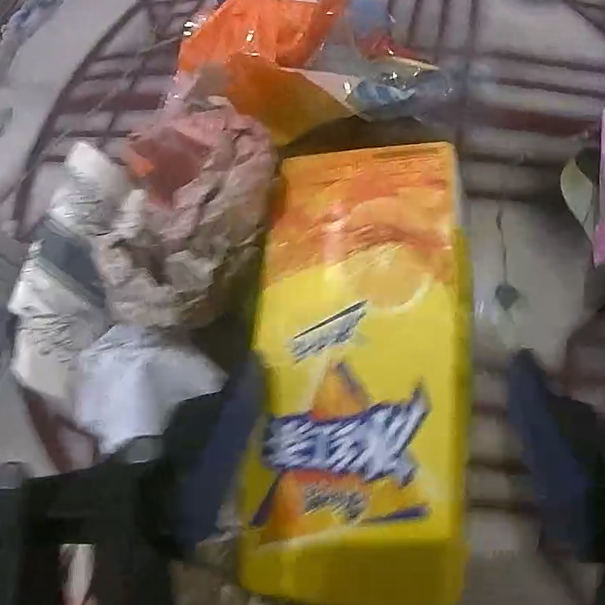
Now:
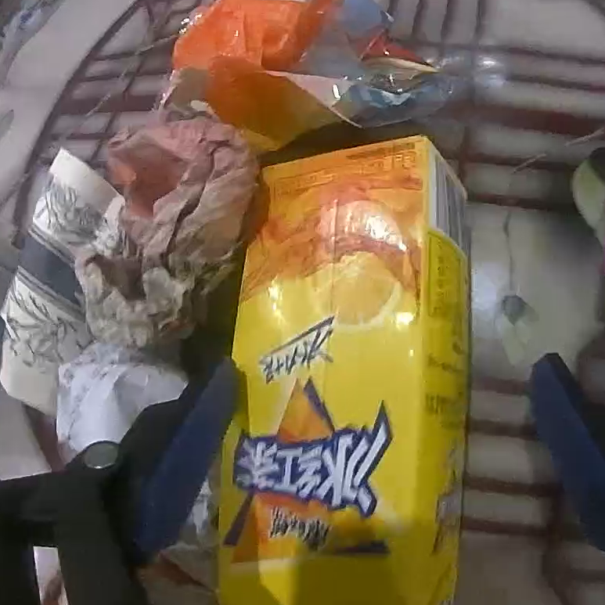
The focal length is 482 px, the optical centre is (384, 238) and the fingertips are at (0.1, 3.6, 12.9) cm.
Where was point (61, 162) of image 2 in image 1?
[80, 153]
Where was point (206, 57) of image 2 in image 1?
[218, 55]
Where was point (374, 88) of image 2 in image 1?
[381, 84]
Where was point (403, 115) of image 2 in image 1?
[406, 110]
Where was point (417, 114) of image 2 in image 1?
[418, 109]
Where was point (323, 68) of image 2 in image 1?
[333, 66]
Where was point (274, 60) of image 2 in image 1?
[288, 58]
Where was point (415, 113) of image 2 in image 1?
[416, 108]
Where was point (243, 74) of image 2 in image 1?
[257, 71]
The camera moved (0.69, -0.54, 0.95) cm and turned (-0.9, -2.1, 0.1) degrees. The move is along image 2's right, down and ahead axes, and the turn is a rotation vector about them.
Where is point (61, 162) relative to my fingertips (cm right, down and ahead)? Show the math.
Match in image 1: (80, 153)
Lens distortion: too large to triangulate
Depth ~ 14.2 cm
Right of the camera ~ -11.5 cm
Down from the camera ~ -2.7 cm
From the fingertips = (right, down, depth) - fingertips = (-11.5, -2.7, 14.2) - (0.1, 3.6, 12.9) = (-11.6, -6.3, 1.3) cm
Between the fingers? no
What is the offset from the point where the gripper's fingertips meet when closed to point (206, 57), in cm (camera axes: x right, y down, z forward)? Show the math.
Match in image 1: (218, 55)
Lens distortion: too large to triangulate
Depth ~ 14.9 cm
Right of the camera ~ -6.1 cm
Down from the camera ~ -6.2 cm
From the fingertips = (right, down, depth) - fingertips = (-6.1, -6.2, 14.9) - (0.1, 3.6, 12.9) = (-6.2, -9.8, 2.0) cm
Between the fingers? no
